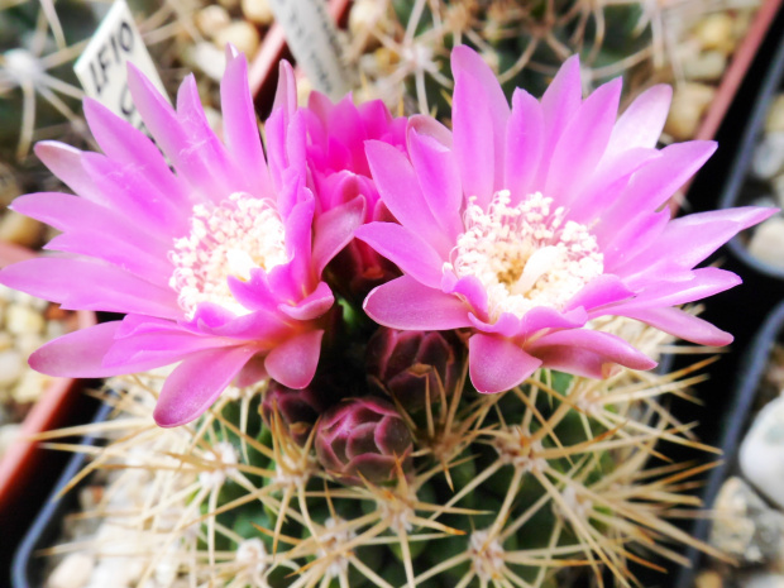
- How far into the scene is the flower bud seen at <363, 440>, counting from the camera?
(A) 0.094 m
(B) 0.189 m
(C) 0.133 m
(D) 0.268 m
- C
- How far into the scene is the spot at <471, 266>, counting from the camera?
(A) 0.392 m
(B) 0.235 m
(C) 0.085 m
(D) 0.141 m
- D
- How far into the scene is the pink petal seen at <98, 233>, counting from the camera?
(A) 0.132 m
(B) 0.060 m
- A
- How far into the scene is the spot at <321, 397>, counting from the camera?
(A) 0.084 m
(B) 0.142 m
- B
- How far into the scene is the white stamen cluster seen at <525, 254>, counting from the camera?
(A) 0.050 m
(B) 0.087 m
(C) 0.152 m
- C
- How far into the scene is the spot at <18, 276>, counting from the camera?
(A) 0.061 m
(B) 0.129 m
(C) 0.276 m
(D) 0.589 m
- B
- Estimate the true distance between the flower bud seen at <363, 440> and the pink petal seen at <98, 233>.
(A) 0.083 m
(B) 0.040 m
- B
